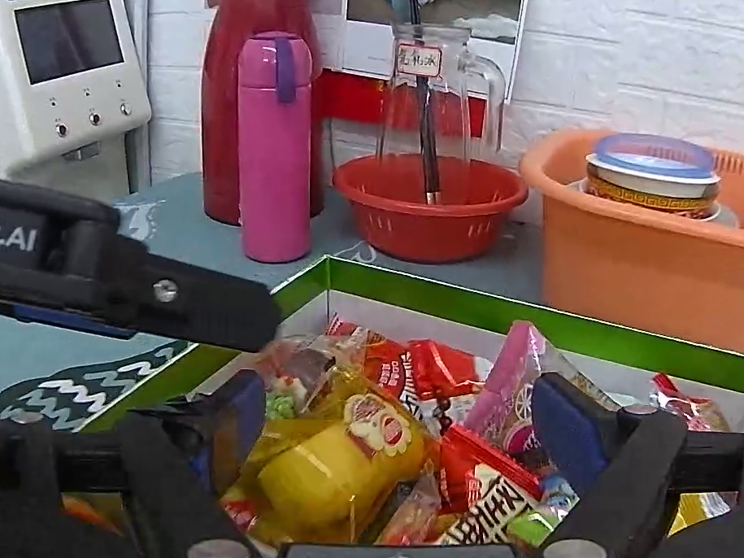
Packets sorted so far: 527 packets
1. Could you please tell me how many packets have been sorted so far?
So far, 527 packets have been sorted.
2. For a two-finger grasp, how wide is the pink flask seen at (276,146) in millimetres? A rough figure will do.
about 59 millimetres
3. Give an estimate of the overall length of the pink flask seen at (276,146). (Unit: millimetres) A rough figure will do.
about 189 millimetres
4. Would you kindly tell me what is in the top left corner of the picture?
It is a pale machine with a dark screen and a row of small round buttons, which looks like a drinks or water dispenser.
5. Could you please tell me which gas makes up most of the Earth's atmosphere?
Nitrogen makes up most of the Earth's atmosphere.
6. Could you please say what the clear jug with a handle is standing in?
The clear jug is standing in a red plastic basin.
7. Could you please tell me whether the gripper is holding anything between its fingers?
The gripper doesn't appear to be holding anything; its fingers are open above the box of packets.
